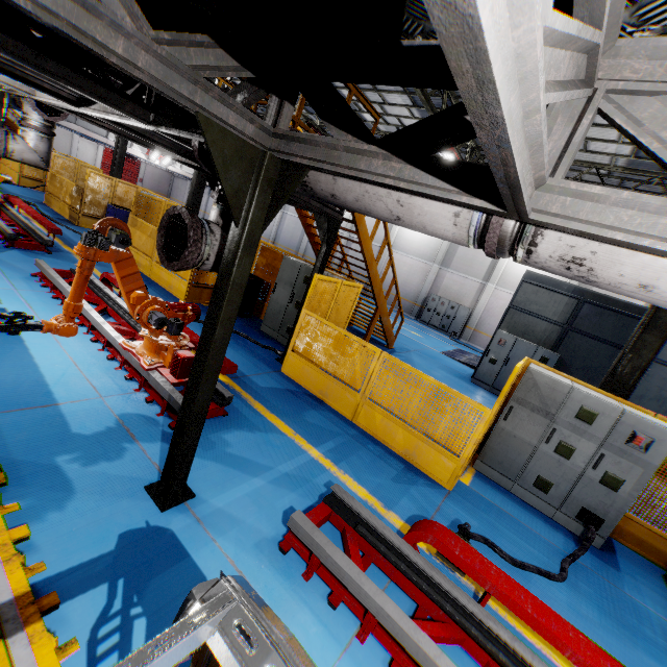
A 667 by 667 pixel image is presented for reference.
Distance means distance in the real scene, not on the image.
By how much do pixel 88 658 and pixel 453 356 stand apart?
15.5 metres

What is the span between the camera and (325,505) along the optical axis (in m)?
3.77

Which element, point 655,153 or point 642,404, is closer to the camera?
point 655,153

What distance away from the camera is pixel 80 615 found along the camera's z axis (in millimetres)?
2307

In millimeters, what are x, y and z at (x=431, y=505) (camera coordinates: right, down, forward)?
(1425, 2495, 4824)

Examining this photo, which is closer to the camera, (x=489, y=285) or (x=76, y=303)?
(x=76, y=303)

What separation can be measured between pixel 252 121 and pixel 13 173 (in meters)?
23.7

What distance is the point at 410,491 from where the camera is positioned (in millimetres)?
4961

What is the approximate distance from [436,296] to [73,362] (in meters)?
21.2

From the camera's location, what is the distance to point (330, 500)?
3812 mm

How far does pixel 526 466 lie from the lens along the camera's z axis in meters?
5.84

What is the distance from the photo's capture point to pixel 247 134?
8.24ft

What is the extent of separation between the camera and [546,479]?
5.66 m

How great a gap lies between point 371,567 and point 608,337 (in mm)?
11602

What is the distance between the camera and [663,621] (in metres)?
4.32

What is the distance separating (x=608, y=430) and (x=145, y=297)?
7.24 meters

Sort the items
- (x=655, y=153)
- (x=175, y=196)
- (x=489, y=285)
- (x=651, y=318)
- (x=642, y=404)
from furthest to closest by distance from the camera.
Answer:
(x=175, y=196)
(x=489, y=285)
(x=642, y=404)
(x=651, y=318)
(x=655, y=153)

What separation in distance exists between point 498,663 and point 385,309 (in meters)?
9.11

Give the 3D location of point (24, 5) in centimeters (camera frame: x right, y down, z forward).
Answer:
(-134, -142, 145)

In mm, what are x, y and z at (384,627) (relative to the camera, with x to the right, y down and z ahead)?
(431, 2509, 2842)

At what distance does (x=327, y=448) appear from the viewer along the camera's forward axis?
5223mm

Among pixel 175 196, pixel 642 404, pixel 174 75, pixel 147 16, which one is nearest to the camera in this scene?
pixel 174 75

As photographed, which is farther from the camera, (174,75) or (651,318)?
(651,318)
